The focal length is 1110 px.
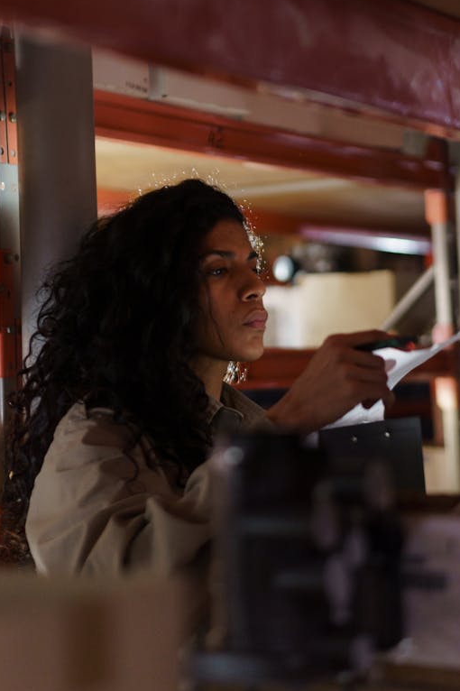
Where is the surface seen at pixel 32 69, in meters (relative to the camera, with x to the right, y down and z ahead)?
(-0.33, -0.46, 1.83)

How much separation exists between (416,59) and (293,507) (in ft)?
1.51

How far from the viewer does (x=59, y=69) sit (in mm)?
1580

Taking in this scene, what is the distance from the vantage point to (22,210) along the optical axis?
2.03 metres

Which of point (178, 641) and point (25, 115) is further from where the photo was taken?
point (25, 115)

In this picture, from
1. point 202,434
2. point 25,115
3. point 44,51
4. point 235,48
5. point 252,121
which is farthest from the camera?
point 252,121

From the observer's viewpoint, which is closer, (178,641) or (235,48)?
(178,641)

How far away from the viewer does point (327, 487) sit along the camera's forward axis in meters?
0.44

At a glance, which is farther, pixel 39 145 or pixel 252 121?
pixel 252 121

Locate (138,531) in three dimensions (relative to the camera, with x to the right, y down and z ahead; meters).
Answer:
(-0.07, 0.15, 0.89)

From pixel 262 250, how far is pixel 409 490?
1.49m

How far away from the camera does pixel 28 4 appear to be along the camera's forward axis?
93 cm

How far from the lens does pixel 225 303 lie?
0.80m

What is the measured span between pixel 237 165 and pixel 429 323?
5.31 feet

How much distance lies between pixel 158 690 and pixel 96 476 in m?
0.52

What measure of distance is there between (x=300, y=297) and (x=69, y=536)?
3.56 m

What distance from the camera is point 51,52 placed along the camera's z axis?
1.53 metres

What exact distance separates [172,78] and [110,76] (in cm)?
56

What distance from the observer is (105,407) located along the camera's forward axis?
1.00 m

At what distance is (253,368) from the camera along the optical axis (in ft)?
11.2

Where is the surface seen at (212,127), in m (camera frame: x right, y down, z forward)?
(-0.04, -0.55, 2.81)

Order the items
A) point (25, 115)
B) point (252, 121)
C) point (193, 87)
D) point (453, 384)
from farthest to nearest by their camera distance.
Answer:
1. point (453, 384)
2. point (252, 121)
3. point (25, 115)
4. point (193, 87)

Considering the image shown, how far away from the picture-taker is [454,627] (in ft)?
1.60
